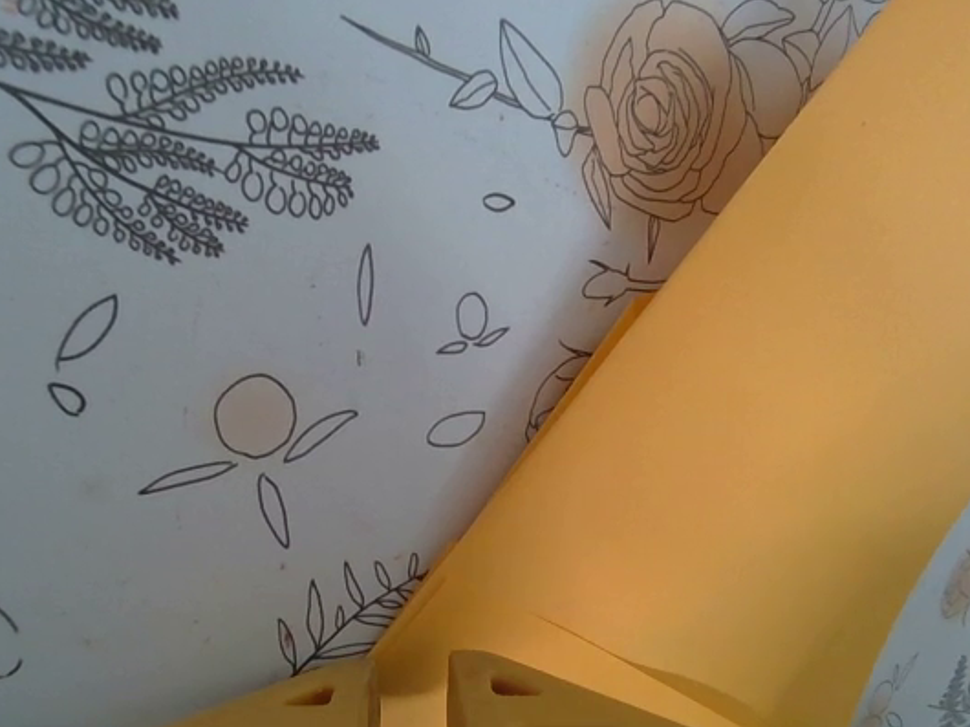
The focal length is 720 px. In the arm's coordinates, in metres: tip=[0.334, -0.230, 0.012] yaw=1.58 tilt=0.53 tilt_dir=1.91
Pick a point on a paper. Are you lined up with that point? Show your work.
Paper: at (215, 288)
Spot straight below the gripper: (408, 686)
Offset right in the image: about -0.021 m
Offset up in the image: about 0.052 m
Image right, in the arm's axes = (cos(yaw), sin(yaw)) = (cos(1.58), sin(1.58)) = (-0.009, 1.000)
Image up, in the arm's axes = (-sin(yaw), cos(yaw)) = (-1.000, -0.009)
Move = offset right * image right + offset up * image up = -0.021 * (-0.009, 1.000) + 0.052 * (-1.000, -0.009) = (-0.052, -0.021) m
Target = tip + move = (0.334, -0.230) + (-0.052, -0.021) = (0.282, -0.251) m
Distance to move = sqrt((-0.052)^2 + (-0.021)^2) = 0.056 m
Lined up (within 0.02 m)? 0.056 >= 0.02, so no
